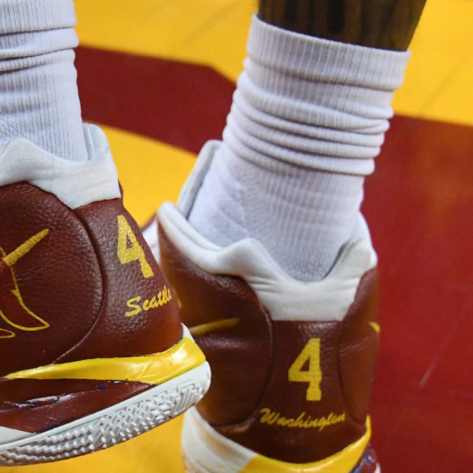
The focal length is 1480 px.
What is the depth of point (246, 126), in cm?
91.7
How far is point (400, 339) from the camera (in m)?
1.116
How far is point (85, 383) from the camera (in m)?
0.815
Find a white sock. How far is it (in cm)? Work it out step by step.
Position in the image: (298, 145)
Edge pixels: (263, 245), (335, 42)
Size in the image = sqrt((335 - 263)**2 + (245 - 42)**2) = 215 px
Actual size ~ 13.0 cm
Depth = focal length * actual size / size in the image = 1480 * 13.0 / 215 = 89.5 cm
